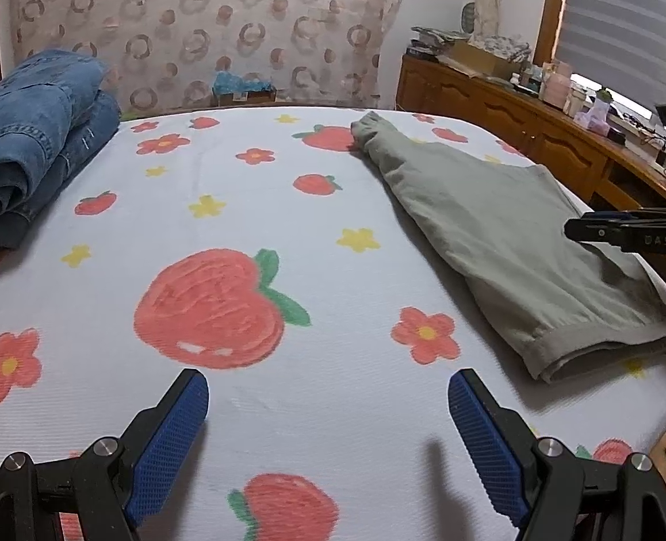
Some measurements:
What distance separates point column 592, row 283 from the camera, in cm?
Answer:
20.0
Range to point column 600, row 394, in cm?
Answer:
13.8
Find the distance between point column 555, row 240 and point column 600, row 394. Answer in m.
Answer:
0.134
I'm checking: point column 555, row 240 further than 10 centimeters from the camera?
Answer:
yes
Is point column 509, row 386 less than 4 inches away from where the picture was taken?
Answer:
no
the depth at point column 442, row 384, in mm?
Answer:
138
